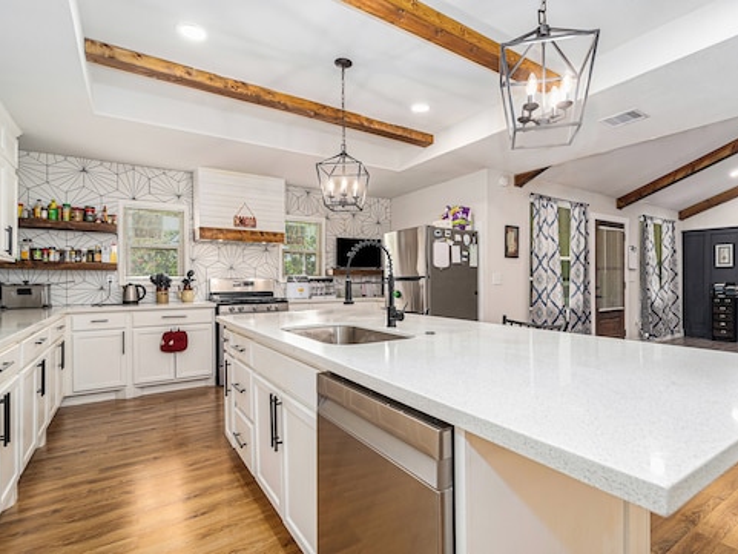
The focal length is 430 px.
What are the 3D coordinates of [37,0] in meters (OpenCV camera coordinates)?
(-1.51, -1.27, 2.11)

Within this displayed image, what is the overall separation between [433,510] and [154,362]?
4080mm

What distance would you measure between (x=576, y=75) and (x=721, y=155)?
5.44m

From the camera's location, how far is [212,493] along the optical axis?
2372 millimetres

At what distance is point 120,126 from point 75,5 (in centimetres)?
146

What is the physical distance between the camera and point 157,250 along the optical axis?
498 centimetres

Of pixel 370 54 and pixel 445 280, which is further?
pixel 445 280

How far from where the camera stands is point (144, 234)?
490 centimetres

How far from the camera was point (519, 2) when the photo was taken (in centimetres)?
235

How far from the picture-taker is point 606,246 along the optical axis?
6478 millimetres

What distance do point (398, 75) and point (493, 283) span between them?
2.65m

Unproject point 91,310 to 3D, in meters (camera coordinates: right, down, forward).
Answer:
(-2.46, 0.30, 4.07)

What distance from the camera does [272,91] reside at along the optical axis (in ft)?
11.5

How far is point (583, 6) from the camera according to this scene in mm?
2361

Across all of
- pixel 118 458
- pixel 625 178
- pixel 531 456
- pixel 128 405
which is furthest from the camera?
pixel 625 178

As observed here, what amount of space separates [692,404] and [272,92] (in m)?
3.50

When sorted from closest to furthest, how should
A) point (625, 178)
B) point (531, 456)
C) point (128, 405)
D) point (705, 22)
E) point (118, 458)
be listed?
1. point (531, 456)
2. point (705, 22)
3. point (118, 458)
4. point (128, 405)
5. point (625, 178)

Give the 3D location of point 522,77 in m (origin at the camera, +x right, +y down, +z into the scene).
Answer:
(1.10, -1.42, 2.96)

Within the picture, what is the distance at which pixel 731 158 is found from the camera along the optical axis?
5.83 metres

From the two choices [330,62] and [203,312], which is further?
[203,312]

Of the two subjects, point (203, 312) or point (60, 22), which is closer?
point (60, 22)

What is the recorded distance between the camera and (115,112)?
11.5 ft

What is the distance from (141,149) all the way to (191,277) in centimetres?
139
